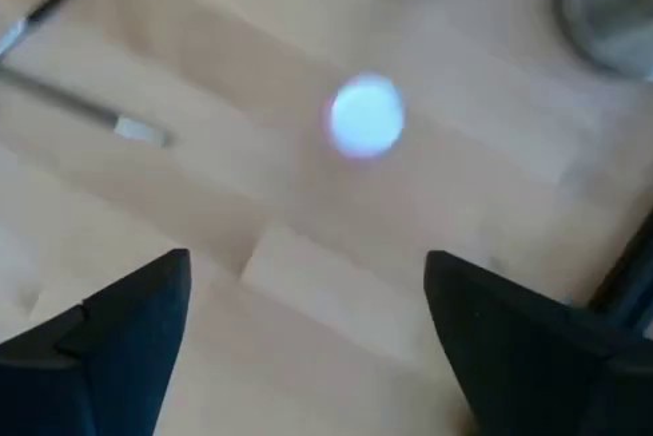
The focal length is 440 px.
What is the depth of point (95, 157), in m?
0.28
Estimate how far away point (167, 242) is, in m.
0.28
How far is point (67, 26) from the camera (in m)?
0.27
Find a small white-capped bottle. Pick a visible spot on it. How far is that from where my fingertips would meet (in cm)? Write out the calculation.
Where the fingertips would meet: pixel (313, 269), depth ≈ 10.9 cm
Small white-capped bottle: pixel (365, 117), depth ≈ 15.8 cm
Ahead = object depth − fingertip depth = 15.8 − 10.9 = 4.9 cm
Right of the fingertips ≈ 2.3 cm
Down from the fingertips ≈ -4.7 cm
Distance = √(ahead² + right² + down²) = √(4.9² + 2.3² + (-4.7)²) = 7.2 cm
